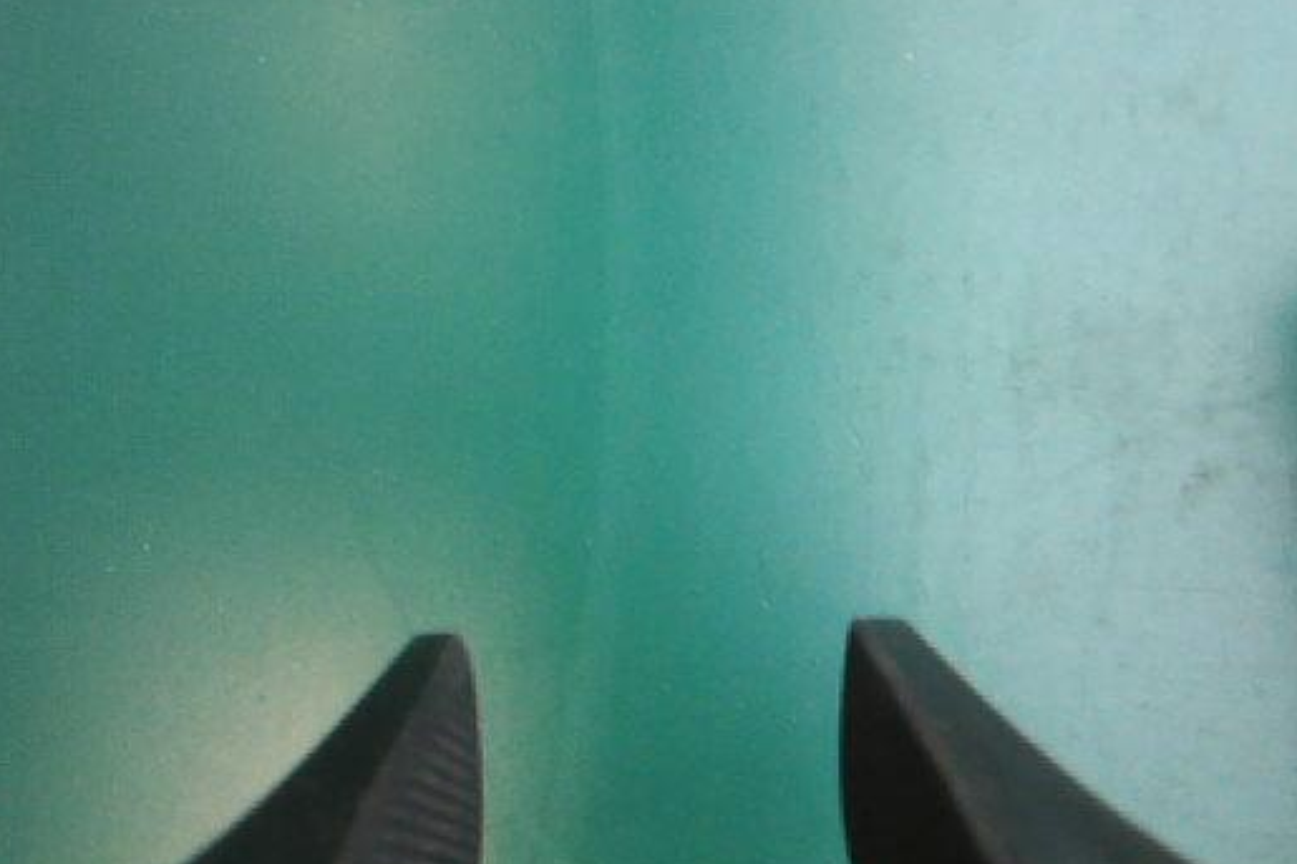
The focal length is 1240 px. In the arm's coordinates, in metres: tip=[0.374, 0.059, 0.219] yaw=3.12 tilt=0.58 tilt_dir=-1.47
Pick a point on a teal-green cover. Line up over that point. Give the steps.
Teal-green cover: pixel (608, 227)
Spot straight below the gripper: (711, 684)
Error right in the picture: about -0.020 m
Error up in the picture: about 0.104 m
Picture right, in the arm's axes = (cos(yaw), sin(yaw)) = (cos(3.12), sin(3.12)) = (-1.000, 0.022)
Picture up, in the arm's axes = (-sin(yaw), cos(yaw)) = (-0.022, -1.000)
Move = error right * picture right + error up * picture up = -0.020 * (-1.000, 0.022) + 0.104 * (-0.022, -1.000) = (0.018, -0.104) m
Goal = tip + move = (0.374, 0.059) + (0.018, -0.104) = (0.392, -0.045) m
Distance to move = sqrt(0.018^2 + (-0.104)^2) = 0.106 m
Lined up to begin with (within 0.02 m)? 0.106 >= 0.02, so no
